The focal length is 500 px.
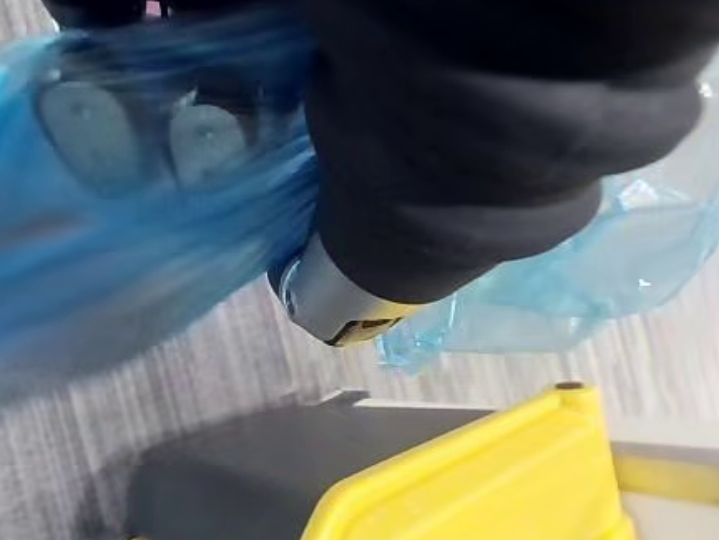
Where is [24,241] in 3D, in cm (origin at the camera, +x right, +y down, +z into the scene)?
(-5.3, -0.4, 7.6)

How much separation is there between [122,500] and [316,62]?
0.644 metres

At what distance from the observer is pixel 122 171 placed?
0.092 m

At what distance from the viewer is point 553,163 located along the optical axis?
0.062 metres

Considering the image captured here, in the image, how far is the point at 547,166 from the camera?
62mm

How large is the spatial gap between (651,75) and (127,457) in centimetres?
65.5

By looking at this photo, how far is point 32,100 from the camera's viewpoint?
82 mm

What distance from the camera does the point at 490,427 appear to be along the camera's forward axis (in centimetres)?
37.4

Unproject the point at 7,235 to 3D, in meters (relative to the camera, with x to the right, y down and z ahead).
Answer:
(-0.054, -0.005, 0.074)

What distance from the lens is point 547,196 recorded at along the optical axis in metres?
0.069

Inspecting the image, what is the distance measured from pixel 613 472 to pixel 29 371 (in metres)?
0.447

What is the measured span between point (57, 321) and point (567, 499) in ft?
1.264

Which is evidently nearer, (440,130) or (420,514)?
(440,130)

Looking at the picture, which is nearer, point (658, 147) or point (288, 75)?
point (658, 147)

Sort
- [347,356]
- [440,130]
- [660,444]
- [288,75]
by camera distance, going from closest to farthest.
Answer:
[440,130]
[288,75]
[660,444]
[347,356]

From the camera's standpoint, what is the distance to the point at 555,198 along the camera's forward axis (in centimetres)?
6.9

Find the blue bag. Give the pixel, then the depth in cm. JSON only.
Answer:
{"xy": [39, 243], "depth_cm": 7.7}

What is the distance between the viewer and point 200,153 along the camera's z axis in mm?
92
